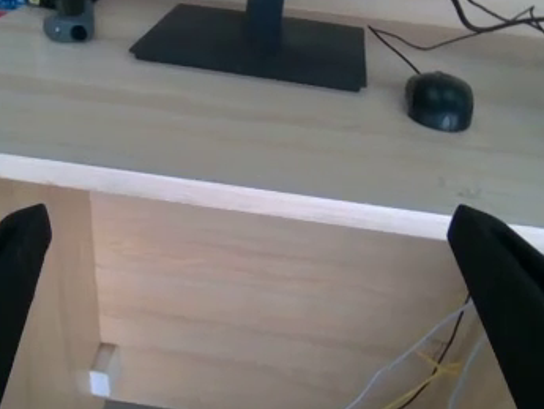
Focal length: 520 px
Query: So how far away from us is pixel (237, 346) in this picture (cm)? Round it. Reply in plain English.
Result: The z-distance from the camera to pixel (237, 346) is 104cm.
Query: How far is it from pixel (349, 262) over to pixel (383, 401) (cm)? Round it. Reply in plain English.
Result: The direct distance between pixel (349, 262) and pixel (383, 401) works out to 38cm.
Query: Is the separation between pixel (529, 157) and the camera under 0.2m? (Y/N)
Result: N
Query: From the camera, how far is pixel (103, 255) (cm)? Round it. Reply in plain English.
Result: The estimated depth of pixel (103, 255) from the camera is 92cm.
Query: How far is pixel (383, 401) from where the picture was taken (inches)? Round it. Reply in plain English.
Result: The depth of pixel (383, 401) is 43in.
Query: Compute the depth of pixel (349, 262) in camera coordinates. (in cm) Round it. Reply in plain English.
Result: The z-distance from the camera to pixel (349, 262) is 92cm.
